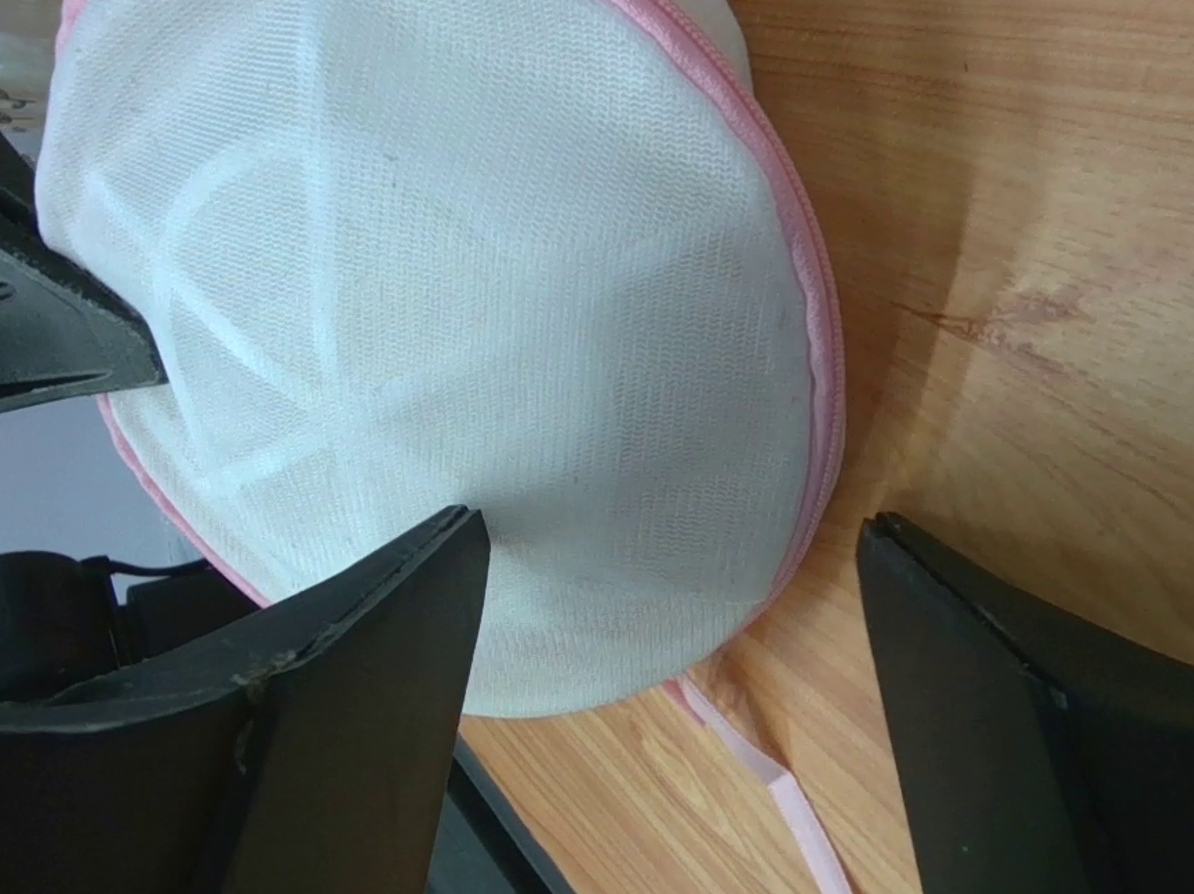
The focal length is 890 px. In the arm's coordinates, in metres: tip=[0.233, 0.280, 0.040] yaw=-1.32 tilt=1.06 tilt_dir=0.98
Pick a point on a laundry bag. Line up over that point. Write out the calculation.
Laundry bag: pixel (418, 177)
Going straight down, the gripper lands at: (670, 535)
Offset right in the image ~ -0.019 m
Offset up in the image ~ 0.059 m
Image right, in the arm's axes = (cos(yaw), sin(yaw)) = (cos(-1.32), sin(-1.32)) = (0.248, -0.969)
Image up, in the arm's axes = (-sin(yaw), cos(yaw)) = (0.969, 0.248)
Move = offset right * image right + offset up * image up = -0.019 * (0.248, -0.969) + 0.059 * (0.969, 0.248) = (0.052, 0.033) m
New position = tip + move = (0.233, 0.280) + (0.052, 0.033) = (0.285, 0.313) m
Length of the move = sqrt(0.052**2 + 0.033**2) = 0.062 m
Lined up to begin with (within 0.02 m)? 0.062 >= 0.02, so no
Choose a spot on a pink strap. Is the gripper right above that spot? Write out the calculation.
Pink strap: pixel (779, 783)
Going straight down, the gripper lands at: (670, 535)
Offset right in the image ~ -0.004 m
Offset up in the image ~ -0.060 m
Image right, in the arm's axes = (cos(yaw), sin(yaw)) = (cos(-1.32), sin(-1.32)) = (0.248, -0.969)
Image up, in the arm's axes = (-sin(yaw), cos(yaw)) = (0.969, 0.248)
Move = offset right * image right + offset up * image up = -0.004 * (0.248, -0.969) + (-0.060) * (0.969, 0.248) = (-0.059, -0.011) m
New position = tip + move = (0.233, 0.280) + (-0.059, -0.011) = (0.174, 0.269) m
Length of the move = sqrt((-0.059)**2 + (-0.011)**2) = 0.060 m
Lined up (within 0.02 m)? 0.060 >= 0.02, so no
